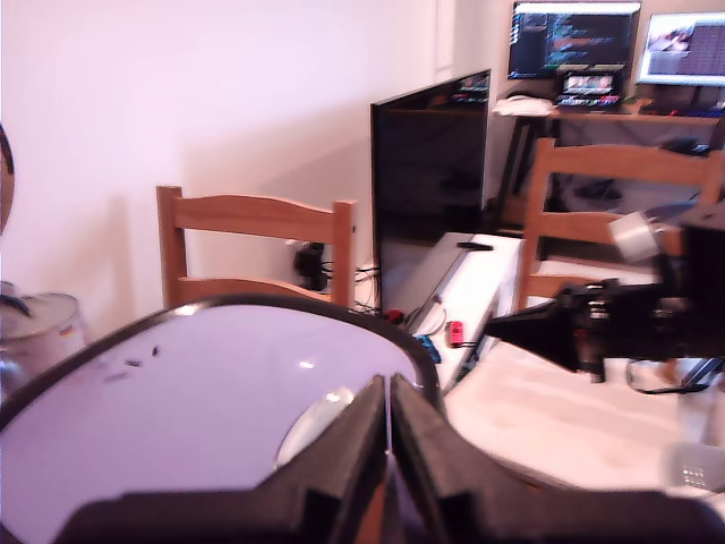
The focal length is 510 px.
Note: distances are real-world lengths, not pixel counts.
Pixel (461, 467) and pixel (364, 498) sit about two centimetres from each other.
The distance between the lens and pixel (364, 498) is nine centimetres.
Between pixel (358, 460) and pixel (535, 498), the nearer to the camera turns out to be pixel (535, 498).
